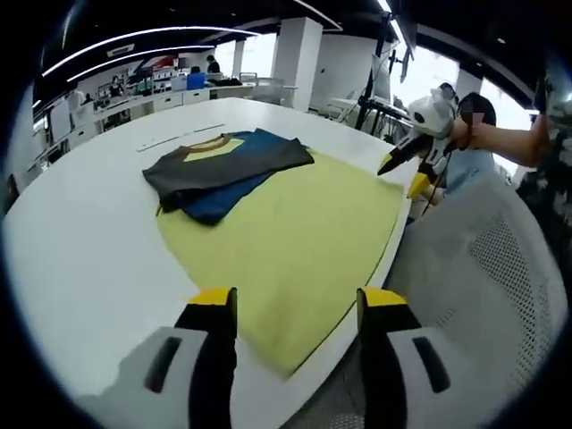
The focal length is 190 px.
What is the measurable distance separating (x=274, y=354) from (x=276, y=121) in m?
0.67

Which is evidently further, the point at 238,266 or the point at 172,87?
the point at 172,87

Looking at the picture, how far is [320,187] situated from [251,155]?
0.502 ft

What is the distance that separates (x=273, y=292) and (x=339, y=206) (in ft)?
0.54

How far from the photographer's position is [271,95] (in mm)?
2517

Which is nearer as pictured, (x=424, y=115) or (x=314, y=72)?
(x=424, y=115)

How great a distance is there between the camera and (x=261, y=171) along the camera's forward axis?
312 millimetres

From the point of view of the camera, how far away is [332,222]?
248mm

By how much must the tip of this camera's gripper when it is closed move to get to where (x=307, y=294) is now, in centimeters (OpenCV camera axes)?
(1.5, 2.8, 4.1)

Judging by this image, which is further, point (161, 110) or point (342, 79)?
point (342, 79)

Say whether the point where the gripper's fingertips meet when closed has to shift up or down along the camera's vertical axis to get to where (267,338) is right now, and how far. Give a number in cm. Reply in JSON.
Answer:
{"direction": "down", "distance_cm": 5.3}

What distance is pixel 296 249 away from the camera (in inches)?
8.05

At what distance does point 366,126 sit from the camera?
1.83m

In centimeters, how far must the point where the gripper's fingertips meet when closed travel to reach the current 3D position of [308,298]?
5.1

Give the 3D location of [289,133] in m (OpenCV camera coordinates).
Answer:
(-0.015, -0.225, 0.518)

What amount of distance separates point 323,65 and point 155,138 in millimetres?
5388

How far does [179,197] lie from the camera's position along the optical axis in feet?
0.71

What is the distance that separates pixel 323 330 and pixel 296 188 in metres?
0.21

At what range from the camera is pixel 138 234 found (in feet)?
0.58

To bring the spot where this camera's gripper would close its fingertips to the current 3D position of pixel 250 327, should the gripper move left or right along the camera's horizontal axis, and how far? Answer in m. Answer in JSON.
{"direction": "left", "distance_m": 0.034}

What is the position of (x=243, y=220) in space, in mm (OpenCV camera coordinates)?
(-62, 11, 227)

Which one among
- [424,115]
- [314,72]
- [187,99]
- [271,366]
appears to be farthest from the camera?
[314,72]

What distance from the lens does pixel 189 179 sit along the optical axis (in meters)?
0.27

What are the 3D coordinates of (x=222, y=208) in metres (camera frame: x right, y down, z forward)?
(-0.092, -0.003, 0.230)

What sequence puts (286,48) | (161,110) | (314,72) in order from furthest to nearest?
(314,72), (286,48), (161,110)

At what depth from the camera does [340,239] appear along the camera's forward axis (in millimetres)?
225

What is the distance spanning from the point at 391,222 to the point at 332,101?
2.33 meters
